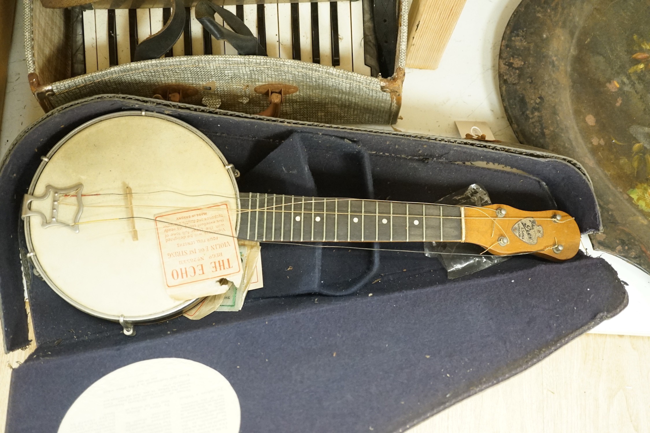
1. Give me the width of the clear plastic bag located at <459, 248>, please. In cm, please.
8.6 cm
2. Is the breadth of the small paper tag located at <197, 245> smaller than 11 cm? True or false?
true
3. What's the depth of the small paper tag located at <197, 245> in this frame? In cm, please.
54.6 cm
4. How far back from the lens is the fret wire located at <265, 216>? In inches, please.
22.1 in
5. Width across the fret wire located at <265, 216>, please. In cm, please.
0.2 cm
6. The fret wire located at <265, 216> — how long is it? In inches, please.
1.8 in
